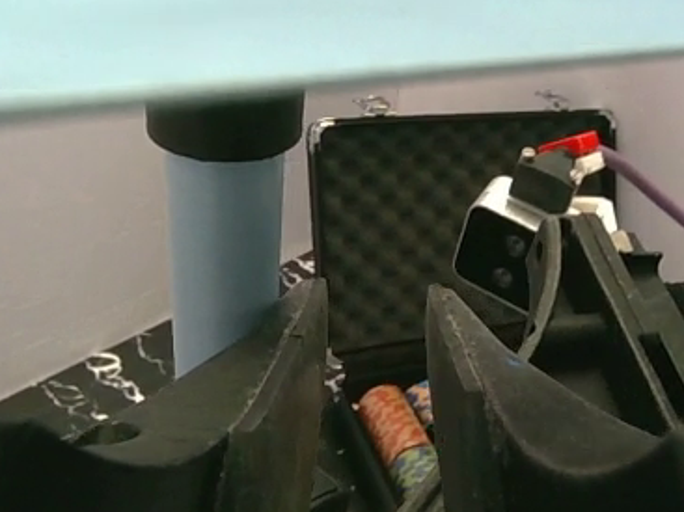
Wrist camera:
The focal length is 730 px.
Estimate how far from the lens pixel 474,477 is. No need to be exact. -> Depth: 8 cm.
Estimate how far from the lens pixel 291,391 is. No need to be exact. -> Depth: 10 cm.
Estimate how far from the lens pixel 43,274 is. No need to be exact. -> Depth: 61 cm.
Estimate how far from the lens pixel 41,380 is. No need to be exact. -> Depth: 64 cm.
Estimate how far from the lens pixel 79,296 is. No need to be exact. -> Depth: 64 cm.
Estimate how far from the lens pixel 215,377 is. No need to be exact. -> Depth: 10 cm.
